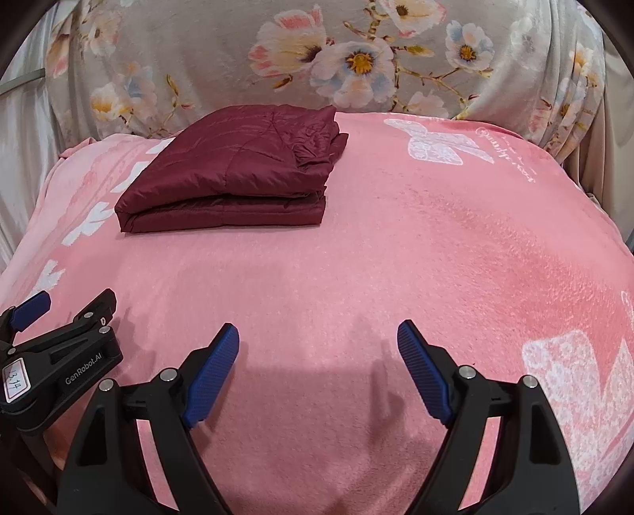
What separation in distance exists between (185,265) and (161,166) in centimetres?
13.2

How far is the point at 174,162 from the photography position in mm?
225

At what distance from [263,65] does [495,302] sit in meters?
0.608

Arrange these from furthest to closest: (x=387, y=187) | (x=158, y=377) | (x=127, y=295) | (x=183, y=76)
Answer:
(x=183, y=76) → (x=387, y=187) → (x=127, y=295) → (x=158, y=377)

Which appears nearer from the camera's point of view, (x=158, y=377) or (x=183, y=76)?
(x=158, y=377)

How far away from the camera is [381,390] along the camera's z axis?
0.116m

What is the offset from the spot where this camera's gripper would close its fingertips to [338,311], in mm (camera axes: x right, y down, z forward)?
(13, -1, 27)

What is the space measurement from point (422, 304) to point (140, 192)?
0.282 meters

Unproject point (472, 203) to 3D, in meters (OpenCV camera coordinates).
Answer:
(0.198, -0.068, 0.257)

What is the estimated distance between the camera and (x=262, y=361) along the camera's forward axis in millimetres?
131

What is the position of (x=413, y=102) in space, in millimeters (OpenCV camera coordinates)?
(263, -417, 521)

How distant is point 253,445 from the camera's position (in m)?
0.093

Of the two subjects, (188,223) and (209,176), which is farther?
(188,223)

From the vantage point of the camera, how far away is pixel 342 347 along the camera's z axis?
0.137 m

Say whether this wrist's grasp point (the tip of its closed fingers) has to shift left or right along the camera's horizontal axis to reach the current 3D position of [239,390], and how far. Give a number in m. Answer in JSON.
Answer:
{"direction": "left", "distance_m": 0.044}

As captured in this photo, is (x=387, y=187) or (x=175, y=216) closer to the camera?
(x=175, y=216)

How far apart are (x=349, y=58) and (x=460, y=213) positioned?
1.537 feet

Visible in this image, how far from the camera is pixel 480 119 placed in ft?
1.627

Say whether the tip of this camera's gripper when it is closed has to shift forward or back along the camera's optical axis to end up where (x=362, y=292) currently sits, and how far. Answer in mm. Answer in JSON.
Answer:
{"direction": "forward", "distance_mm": 38}

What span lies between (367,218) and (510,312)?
15.9 cm

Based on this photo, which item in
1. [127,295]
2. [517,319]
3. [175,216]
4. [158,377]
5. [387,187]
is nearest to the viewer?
[158,377]

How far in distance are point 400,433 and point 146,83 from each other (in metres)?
0.792

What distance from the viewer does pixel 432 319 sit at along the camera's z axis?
147 mm

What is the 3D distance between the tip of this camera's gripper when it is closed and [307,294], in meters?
0.040

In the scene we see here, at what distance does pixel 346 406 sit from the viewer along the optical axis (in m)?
0.110

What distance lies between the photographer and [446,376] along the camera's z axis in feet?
0.225

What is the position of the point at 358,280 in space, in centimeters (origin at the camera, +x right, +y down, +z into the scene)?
(3.0, 1.7, 17.6)
